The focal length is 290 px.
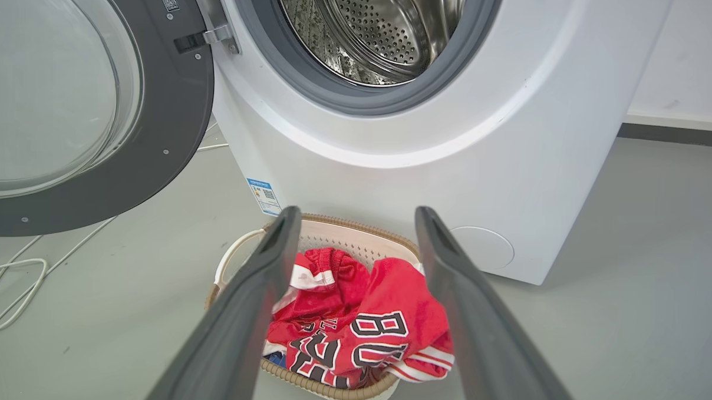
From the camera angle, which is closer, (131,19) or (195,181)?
(131,19)

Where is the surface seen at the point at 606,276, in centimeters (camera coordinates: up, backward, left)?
(-14.0, -52.1, -45.8)

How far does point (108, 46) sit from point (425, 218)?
0.445 metres

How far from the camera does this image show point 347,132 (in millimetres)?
462

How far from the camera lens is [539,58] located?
0.956ft

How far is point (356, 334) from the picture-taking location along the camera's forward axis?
1.031ft

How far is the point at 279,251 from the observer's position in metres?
0.088

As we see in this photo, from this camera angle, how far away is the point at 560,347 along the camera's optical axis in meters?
0.447

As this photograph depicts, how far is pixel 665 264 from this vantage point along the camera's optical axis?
519 millimetres

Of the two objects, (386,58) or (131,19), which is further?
(386,58)

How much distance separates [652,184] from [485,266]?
523 mm

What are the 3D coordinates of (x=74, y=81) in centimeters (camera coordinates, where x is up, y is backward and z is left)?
(14.6, -33.7, 34.5)

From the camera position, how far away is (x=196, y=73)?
417mm

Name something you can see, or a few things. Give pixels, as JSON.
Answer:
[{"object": "white cable", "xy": [43, 262]}]

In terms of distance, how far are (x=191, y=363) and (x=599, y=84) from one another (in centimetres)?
37.1

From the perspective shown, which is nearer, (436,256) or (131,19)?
(436,256)

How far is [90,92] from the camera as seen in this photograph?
0.350 m

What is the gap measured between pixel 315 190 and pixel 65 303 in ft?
2.183
